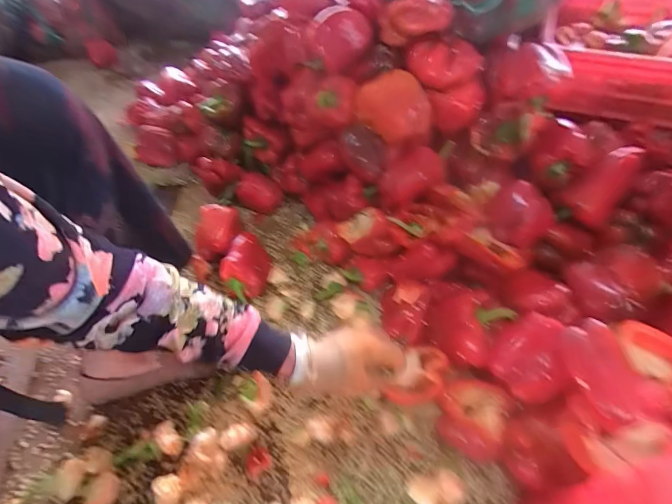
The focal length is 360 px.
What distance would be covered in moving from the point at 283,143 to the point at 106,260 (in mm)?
543

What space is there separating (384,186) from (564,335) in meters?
0.34

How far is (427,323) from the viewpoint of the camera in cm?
58.7

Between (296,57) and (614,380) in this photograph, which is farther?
(296,57)

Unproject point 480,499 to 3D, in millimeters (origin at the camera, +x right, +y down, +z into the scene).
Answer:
(192, 329, 476)

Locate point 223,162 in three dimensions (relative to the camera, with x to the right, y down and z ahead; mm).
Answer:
(-246, -196, 780)

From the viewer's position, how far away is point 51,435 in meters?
0.55

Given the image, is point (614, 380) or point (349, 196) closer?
point (614, 380)

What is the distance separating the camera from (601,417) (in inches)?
15.81

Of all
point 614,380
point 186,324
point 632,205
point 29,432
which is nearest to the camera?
point 186,324

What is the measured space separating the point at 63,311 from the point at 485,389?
0.50 meters

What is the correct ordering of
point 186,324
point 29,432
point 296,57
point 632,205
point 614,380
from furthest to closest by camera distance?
point 296,57 > point 632,205 > point 29,432 > point 614,380 > point 186,324

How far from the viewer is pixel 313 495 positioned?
48.2 centimetres

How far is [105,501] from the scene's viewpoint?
1.570ft

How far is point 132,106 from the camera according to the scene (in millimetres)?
1007

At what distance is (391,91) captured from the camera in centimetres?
59.5

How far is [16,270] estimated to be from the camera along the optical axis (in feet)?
0.71

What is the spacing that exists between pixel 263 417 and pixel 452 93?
2.050 feet

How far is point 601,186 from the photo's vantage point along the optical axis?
1.857 feet

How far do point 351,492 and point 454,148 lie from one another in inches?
22.43

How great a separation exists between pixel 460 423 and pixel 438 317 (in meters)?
0.15

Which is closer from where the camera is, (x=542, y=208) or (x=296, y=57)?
(x=542, y=208)

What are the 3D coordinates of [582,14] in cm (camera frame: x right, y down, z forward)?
(66.1, -63.5, 96.0)
